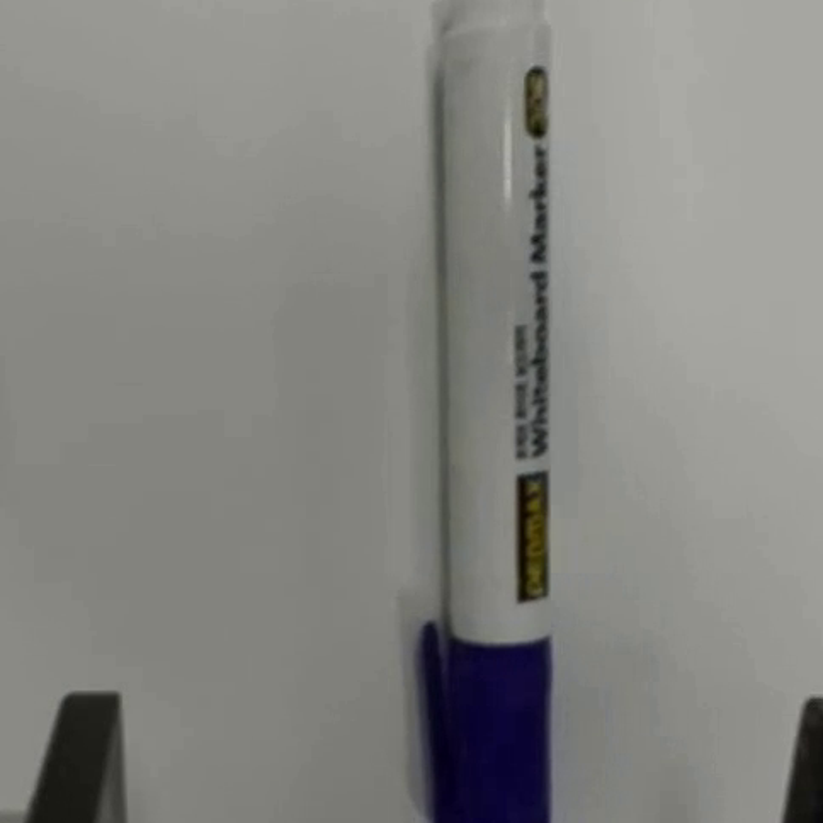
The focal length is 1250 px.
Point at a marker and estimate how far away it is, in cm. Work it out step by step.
Position in the image: (485, 669)
Edges: (444, 419), (550, 419)
Size in pixels = 550 - 444 = 106 px
Real size ≈ 1.6 cm
Depth = focal length · real size / size in pixels = 1250 · 1.6 / 106 = 18.9 cm
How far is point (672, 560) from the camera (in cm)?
20.4
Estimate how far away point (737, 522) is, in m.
0.203
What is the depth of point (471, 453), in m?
0.189
